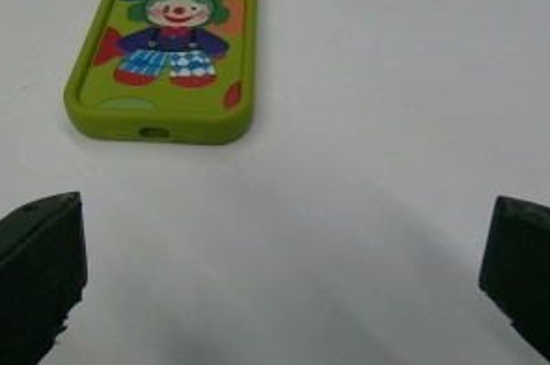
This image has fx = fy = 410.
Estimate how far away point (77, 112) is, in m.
0.15
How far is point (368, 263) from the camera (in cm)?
13.4
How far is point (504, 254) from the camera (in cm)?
8.3
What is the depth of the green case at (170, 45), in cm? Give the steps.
True size ≈ 7.4 cm
Edges: (84, 42), (254, 48)
Size in the image = √((254 - 84)² + (48 - 42)²) = 170 px
Distance = focal length · true size / size in the image = 410 · 7.4 / 170 = 17.8 cm
